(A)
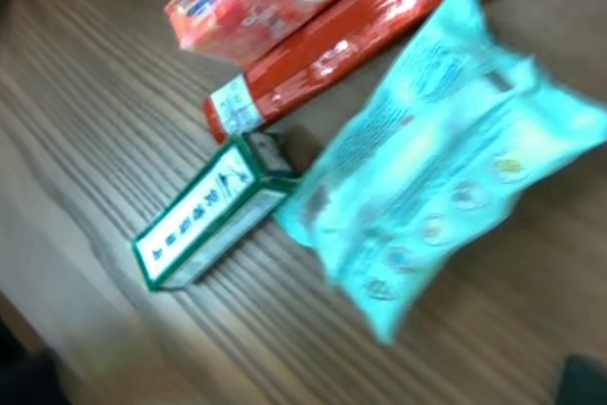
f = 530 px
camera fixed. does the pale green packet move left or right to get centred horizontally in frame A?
Left.
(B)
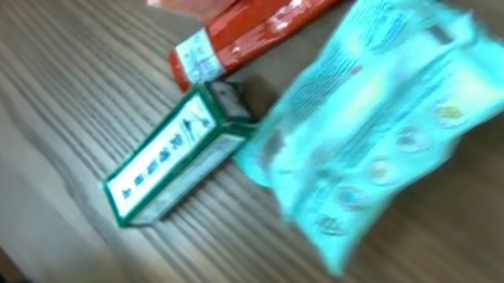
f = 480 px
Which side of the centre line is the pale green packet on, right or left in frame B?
Right.
